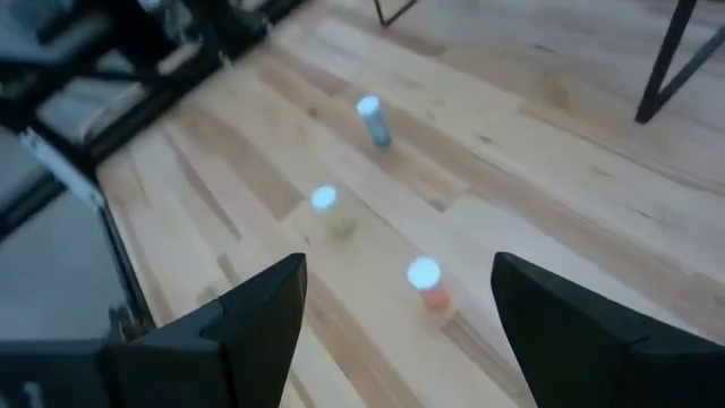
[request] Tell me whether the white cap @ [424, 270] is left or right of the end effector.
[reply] Right
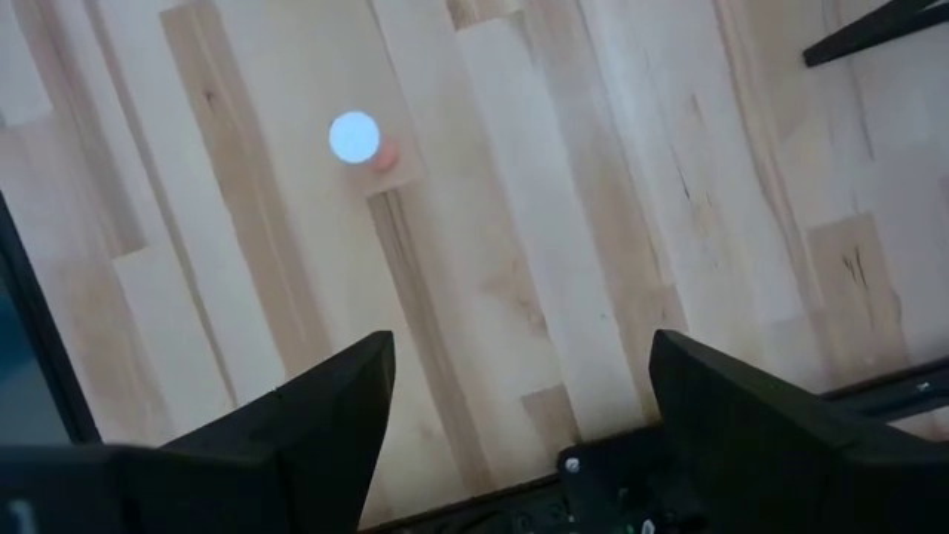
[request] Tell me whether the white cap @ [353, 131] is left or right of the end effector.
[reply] Left
